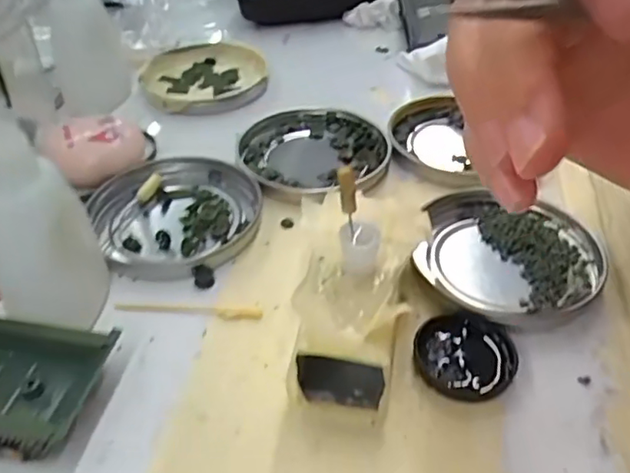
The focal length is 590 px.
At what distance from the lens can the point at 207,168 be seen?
12.02 inches

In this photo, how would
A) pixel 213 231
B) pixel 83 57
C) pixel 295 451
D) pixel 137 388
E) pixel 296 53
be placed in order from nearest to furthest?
1. pixel 295 451
2. pixel 137 388
3. pixel 213 231
4. pixel 83 57
5. pixel 296 53

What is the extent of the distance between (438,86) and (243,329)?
9.00 inches

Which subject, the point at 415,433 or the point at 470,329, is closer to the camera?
the point at 415,433

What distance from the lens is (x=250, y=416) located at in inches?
7.94

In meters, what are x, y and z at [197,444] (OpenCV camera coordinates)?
(-0.039, 0.068, 0.196)

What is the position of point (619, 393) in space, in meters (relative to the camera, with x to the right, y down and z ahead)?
(0.106, 0.054, 0.206)

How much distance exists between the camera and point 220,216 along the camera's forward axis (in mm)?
276

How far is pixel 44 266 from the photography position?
212 millimetres

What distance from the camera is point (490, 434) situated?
193 millimetres

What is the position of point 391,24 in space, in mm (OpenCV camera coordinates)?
(58, -161, 451)

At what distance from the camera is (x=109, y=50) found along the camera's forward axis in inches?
14.09

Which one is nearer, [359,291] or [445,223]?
[359,291]

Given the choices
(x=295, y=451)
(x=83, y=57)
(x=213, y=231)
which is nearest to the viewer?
(x=295, y=451)

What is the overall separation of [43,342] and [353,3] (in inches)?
13.57

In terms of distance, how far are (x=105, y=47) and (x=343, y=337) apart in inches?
10.29

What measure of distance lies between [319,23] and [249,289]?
286 mm

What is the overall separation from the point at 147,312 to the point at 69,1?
0.644ft

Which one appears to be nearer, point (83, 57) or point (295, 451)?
point (295, 451)

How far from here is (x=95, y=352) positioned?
0.203 meters

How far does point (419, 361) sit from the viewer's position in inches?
8.55

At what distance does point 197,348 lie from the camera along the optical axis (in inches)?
8.81

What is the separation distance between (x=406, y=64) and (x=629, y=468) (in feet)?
0.928
